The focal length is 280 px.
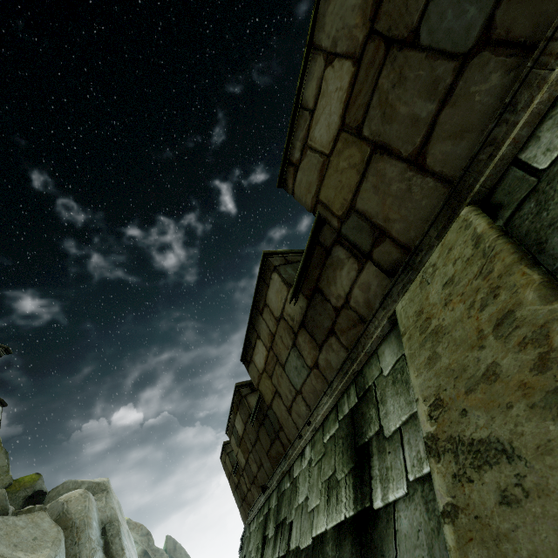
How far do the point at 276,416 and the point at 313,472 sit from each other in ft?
5.60

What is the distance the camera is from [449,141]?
5.38ft

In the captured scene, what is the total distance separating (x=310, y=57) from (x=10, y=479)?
30.2 metres

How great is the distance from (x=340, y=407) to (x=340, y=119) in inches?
98.5

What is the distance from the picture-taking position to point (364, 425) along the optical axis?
2033 mm

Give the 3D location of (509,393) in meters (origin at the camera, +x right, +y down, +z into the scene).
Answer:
(0.75, 0.37, 0.91)

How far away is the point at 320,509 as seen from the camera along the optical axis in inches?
98.0

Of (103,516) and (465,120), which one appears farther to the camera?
(103,516)

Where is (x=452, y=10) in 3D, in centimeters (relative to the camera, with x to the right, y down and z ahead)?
(94, -145, 151)

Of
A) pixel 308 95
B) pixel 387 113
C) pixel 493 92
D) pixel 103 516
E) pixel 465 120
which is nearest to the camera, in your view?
pixel 493 92

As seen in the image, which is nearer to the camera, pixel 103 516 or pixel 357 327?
pixel 357 327

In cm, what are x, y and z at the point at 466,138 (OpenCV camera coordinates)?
(105, -79, 157)

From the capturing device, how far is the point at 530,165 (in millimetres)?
1126

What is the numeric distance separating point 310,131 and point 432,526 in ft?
9.31

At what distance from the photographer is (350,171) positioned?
231 cm

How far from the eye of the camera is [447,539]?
3.25 feet

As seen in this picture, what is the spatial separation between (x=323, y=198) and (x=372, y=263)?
80 centimetres

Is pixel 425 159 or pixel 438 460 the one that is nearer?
pixel 438 460

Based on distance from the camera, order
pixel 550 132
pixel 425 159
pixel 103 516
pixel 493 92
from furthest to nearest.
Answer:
pixel 103 516, pixel 425 159, pixel 493 92, pixel 550 132

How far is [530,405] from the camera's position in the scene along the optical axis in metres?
0.83

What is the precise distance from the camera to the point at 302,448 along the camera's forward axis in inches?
138

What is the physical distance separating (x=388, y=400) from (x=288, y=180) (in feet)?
7.65

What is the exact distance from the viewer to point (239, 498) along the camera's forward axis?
7953 millimetres
